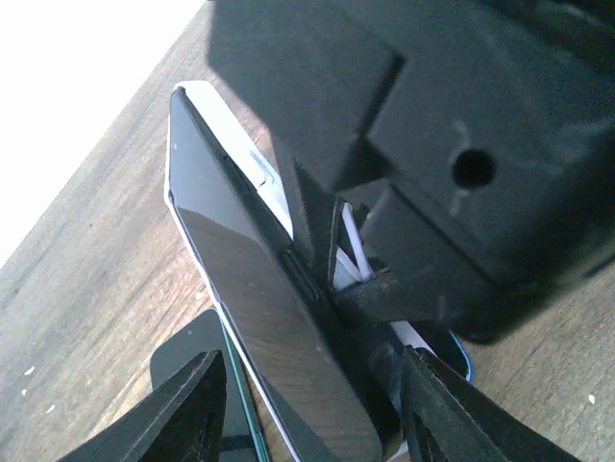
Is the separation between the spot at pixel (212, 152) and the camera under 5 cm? no
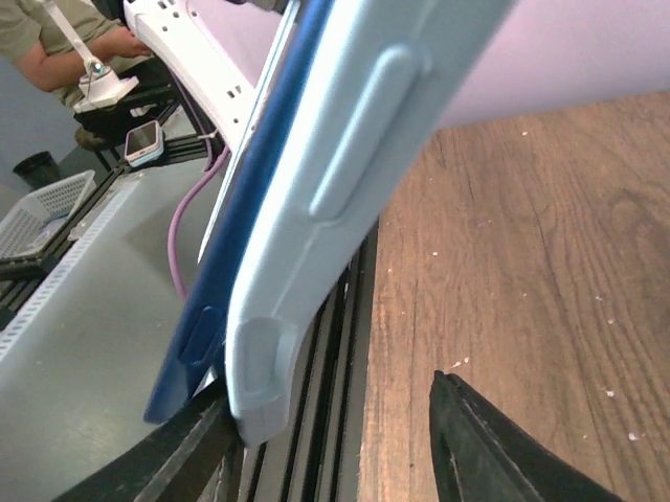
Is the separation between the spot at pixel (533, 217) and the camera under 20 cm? no
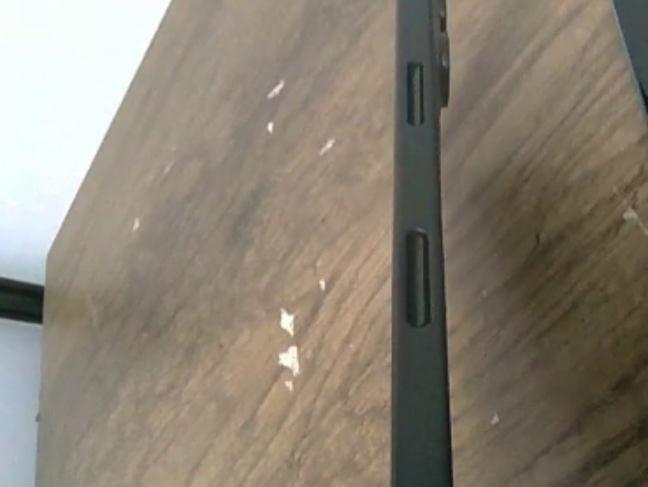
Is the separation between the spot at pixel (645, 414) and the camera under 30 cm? yes
